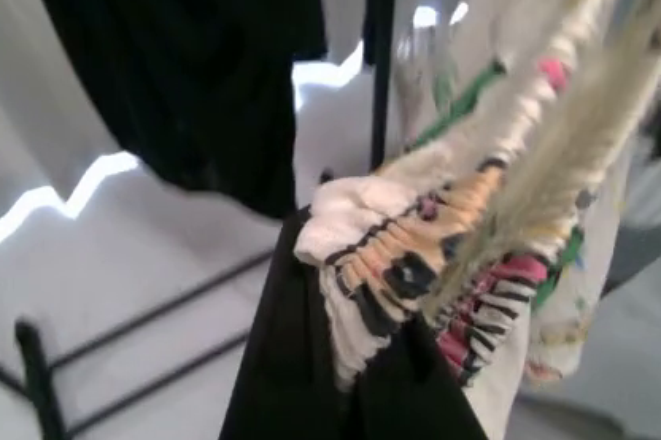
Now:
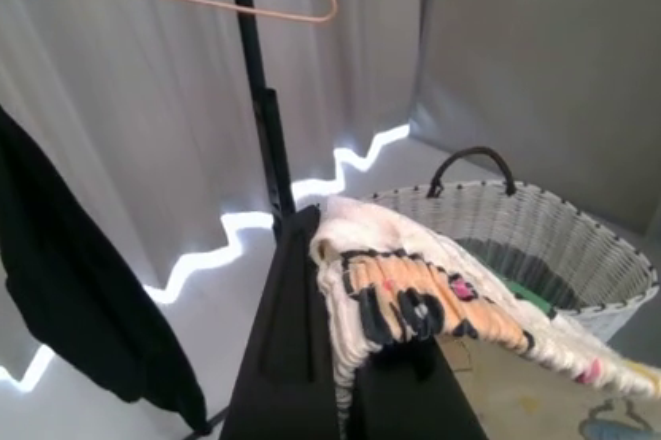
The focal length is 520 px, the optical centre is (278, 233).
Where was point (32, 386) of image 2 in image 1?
[77, 213]
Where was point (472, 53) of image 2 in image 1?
out of view
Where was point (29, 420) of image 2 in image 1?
[71, 245]
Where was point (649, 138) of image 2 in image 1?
out of view
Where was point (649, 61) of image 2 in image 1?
out of view
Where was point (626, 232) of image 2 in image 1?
out of view
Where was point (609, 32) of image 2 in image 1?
out of view
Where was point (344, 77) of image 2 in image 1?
out of view
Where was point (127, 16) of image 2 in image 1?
out of view
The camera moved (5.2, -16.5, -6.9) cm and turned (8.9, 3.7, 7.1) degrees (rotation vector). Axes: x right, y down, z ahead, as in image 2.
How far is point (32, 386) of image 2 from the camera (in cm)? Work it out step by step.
Match in image 1: (77, 213)
Lens distortion: small
Without the rotation = (77, 213) rotated by (-8.9, -3.7, -7.1) degrees = (39, 323)
Shift in y = 323 - 386 = -63 px
Pixels from centre = 323 - 233 = 90 px
Depth = (focal length · move down - pixels from centre · move ahead) / shift = (520 · (-16.5) - 90 · (-6.9)) / (-63) = (-8580 - (-621)) / (-63) = -7959 / (-63) = 126.3 cm
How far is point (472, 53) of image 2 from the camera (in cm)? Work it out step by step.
Match in image 1: out of view, so can't triangulate
Estimated depth ≈ 150.0 cm
